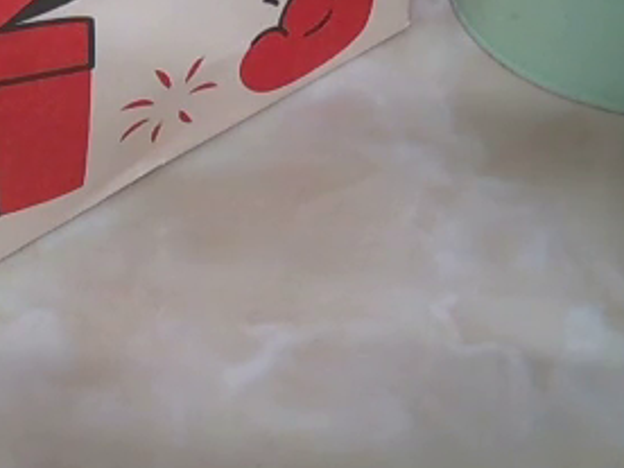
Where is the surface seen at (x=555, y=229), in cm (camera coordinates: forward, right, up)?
(19.0, 5.2, 0.1)

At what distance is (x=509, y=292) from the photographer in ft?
0.59

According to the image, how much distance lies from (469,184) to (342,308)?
1.68 inches

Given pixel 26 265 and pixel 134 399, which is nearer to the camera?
pixel 134 399

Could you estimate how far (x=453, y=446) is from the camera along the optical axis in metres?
0.16

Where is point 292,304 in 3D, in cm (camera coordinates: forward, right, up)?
(18.4, -0.4, -1.4)

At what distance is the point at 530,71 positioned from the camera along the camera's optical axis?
8.45 inches

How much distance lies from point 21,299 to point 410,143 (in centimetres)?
9.4

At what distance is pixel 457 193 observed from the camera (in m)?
0.20

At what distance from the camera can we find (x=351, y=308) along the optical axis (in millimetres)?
182

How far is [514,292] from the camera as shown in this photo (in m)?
0.18

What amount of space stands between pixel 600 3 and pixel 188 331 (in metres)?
0.11

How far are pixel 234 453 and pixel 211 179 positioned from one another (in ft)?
0.22

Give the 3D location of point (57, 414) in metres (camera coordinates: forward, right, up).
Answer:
(0.172, -0.049, -0.035)

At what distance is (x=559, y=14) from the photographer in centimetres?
19.7

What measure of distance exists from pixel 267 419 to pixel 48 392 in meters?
0.04

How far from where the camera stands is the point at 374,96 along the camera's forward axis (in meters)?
0.22

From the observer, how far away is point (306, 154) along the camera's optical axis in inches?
8.19

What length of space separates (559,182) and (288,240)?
0.06 metres

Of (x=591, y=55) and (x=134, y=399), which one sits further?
(x=591, y=55)
